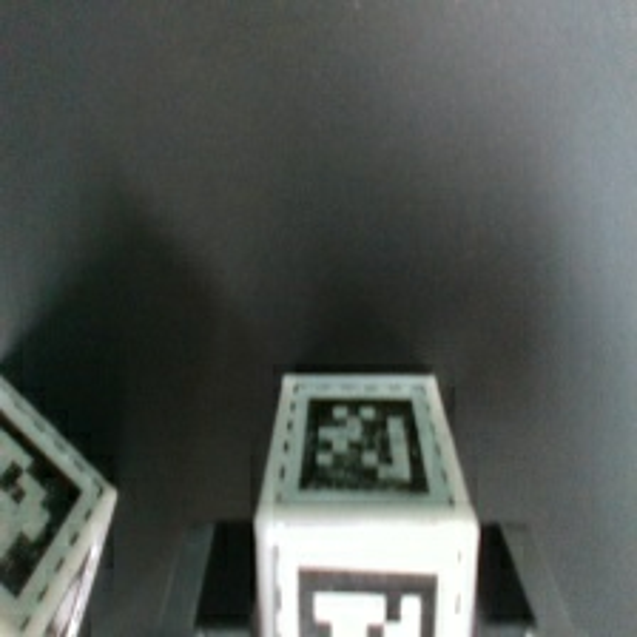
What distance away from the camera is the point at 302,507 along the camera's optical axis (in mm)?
62

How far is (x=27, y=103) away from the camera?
0.09 metres

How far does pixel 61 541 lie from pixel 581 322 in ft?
0.34

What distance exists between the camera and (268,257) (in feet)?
0.30

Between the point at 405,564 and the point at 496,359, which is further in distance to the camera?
the point at 496,359

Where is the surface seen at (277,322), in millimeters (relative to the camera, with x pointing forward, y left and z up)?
(92, 9, -1)

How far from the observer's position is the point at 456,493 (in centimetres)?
6.3

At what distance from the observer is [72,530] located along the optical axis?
9.1 cm

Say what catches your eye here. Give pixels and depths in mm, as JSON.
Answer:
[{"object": "tagged post", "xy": [365, 470], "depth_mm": 67}]

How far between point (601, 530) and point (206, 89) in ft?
0.31

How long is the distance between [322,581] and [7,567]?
0.06 meters

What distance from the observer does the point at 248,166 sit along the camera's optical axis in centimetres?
8.7

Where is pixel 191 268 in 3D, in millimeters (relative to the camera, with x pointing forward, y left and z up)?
(92, 27, 5)

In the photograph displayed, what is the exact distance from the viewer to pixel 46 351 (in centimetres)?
9.7

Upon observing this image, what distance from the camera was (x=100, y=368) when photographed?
0.10 metres

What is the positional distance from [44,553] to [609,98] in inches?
4.51

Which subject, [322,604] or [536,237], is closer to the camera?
[322,604]
